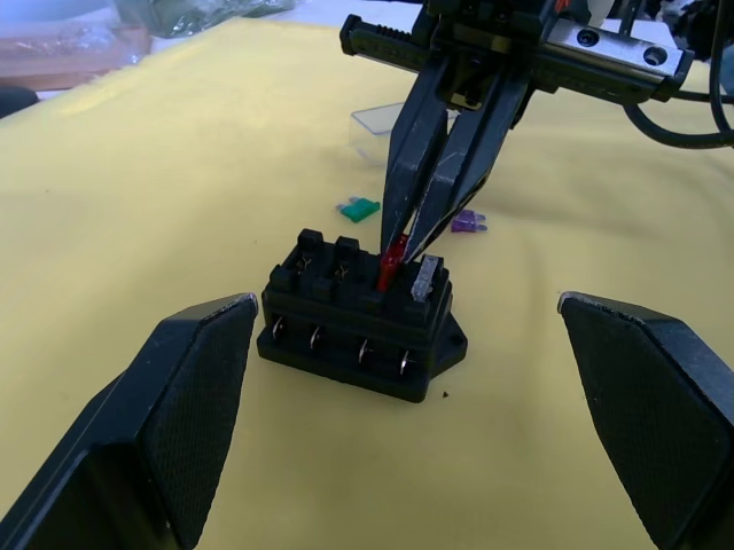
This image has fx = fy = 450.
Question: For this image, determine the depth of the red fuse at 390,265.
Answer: About 5.8 inches

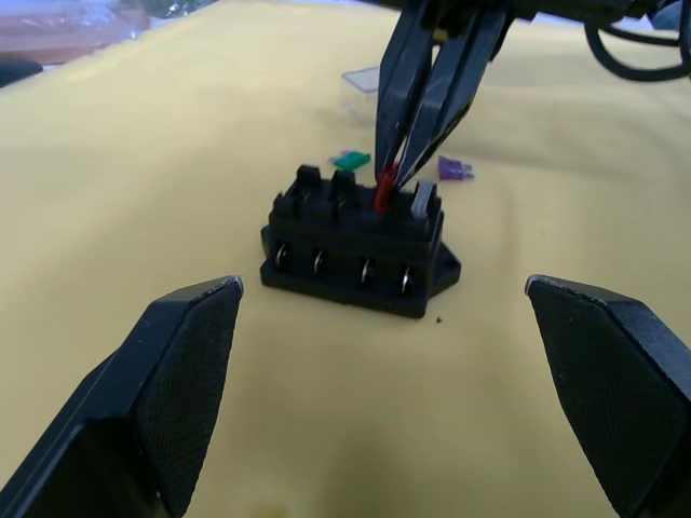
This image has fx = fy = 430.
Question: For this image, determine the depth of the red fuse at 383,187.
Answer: About 6.0 inches

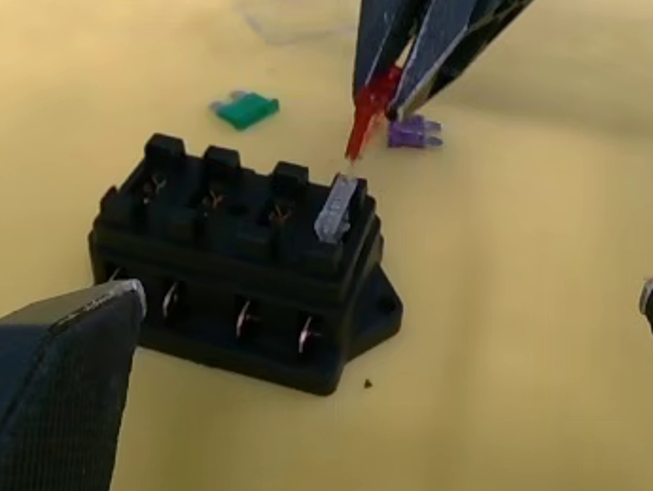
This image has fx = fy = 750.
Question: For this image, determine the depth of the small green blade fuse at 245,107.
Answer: About 9.9 inches

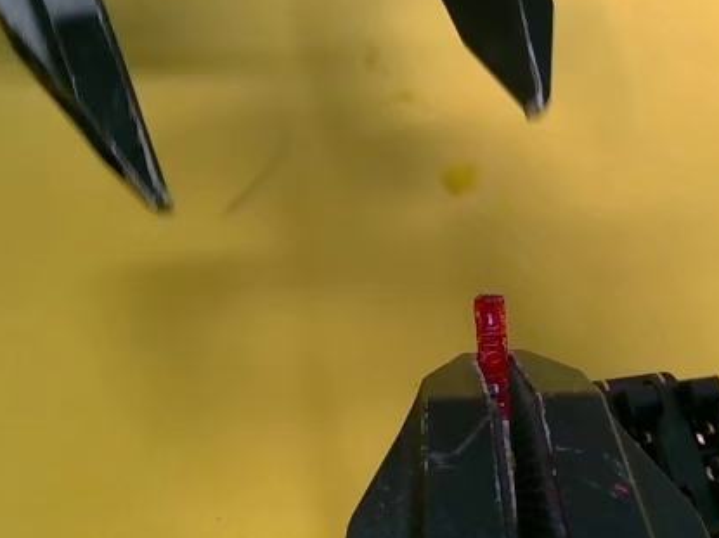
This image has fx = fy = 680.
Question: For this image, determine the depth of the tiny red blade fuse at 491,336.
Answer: About 3.8 inches

